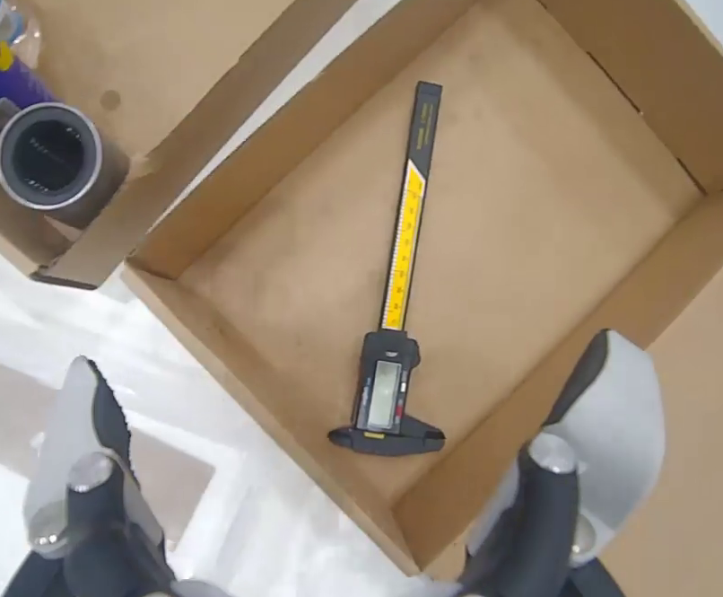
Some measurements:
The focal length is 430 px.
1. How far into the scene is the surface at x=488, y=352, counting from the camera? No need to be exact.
About 29 cm
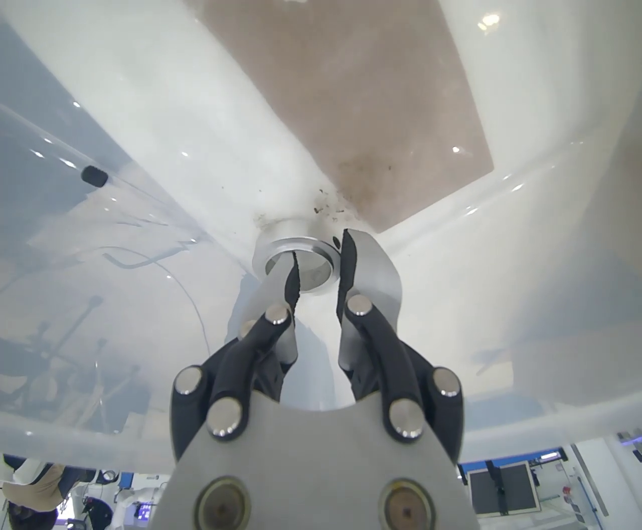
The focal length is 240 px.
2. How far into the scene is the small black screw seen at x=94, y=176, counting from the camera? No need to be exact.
About 10 cm
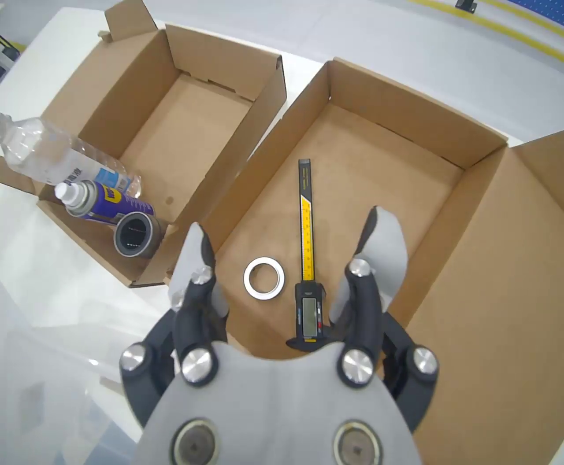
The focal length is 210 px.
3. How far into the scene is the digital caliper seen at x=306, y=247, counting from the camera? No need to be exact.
About 26 cm
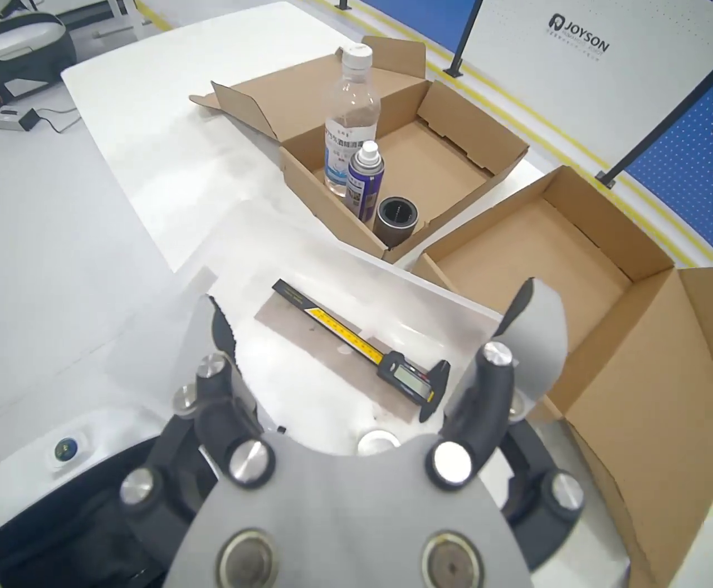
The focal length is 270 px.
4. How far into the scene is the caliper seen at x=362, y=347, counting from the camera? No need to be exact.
About 31 cm
